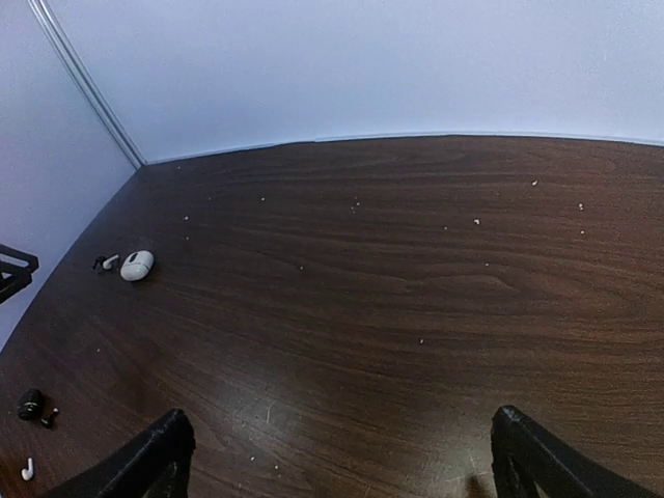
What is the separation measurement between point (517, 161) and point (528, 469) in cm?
37.5

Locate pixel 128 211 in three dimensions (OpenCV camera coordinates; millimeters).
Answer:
(-418, -71, 618)

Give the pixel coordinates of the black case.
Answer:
(29, 404)

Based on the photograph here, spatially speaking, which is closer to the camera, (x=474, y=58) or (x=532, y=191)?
(x=532, y=191)

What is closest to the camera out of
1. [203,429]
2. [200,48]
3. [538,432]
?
[538,432]

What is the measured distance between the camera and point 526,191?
0.33 metres

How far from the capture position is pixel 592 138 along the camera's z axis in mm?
360

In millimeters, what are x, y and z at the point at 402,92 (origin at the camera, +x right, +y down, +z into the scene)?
(89, -211, 447)

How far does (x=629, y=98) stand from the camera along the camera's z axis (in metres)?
0.31

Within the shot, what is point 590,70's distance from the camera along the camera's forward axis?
0.31m

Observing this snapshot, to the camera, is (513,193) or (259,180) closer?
(513,193)

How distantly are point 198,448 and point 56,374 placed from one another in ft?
0.99

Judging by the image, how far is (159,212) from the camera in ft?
1.83

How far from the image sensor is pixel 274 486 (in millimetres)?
216

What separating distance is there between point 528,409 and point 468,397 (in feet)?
0.15

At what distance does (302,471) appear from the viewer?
8.64 inches

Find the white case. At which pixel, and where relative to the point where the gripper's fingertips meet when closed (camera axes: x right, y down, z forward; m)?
(136,266), offset (-0.276, -0.028, 0.335)

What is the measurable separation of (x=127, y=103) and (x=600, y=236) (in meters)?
0.88

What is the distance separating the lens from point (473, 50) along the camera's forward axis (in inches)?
14.35
